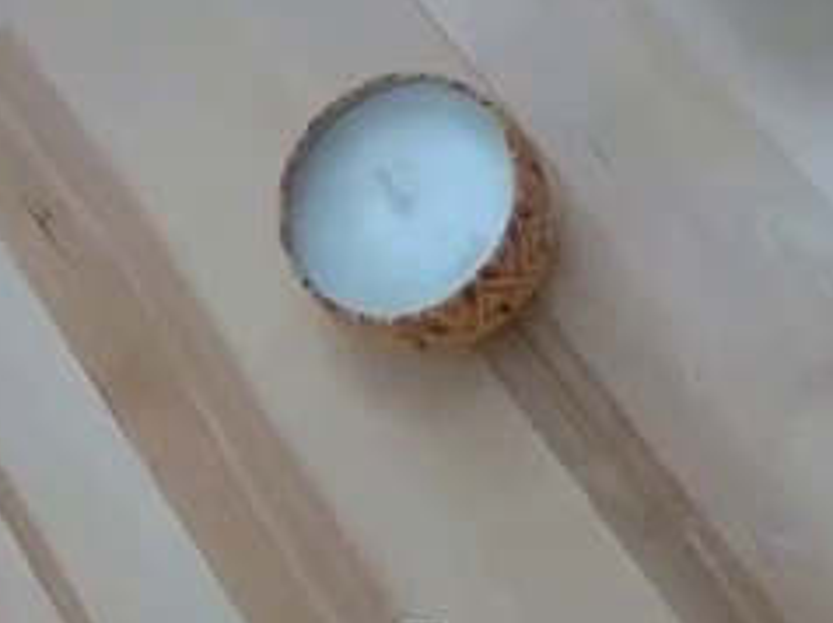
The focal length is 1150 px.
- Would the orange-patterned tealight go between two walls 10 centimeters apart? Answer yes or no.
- Yes.
